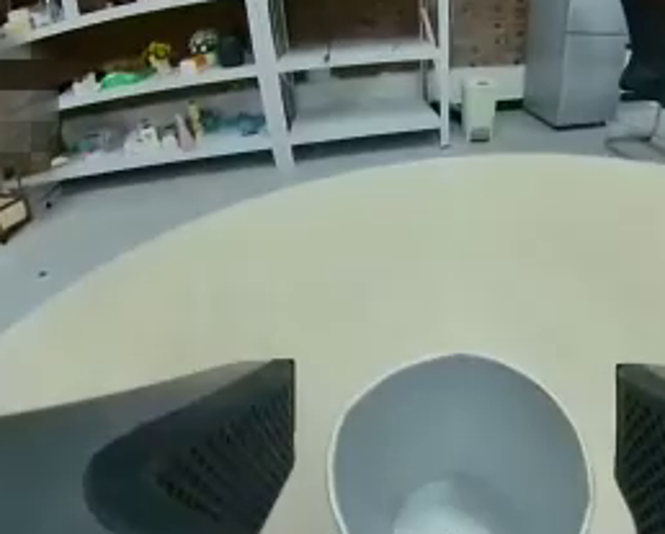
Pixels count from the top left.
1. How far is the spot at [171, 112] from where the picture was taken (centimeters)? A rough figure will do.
Approximately 267 cm
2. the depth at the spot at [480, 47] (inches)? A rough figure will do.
Approximately 97 in
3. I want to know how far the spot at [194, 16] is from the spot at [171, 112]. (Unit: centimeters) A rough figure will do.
Approximately 69 cm
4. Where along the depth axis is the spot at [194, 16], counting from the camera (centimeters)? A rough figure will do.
Approximately 225 cm
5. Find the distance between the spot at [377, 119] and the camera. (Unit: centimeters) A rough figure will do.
Approximately 236 cm
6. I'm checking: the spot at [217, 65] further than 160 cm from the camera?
Yes
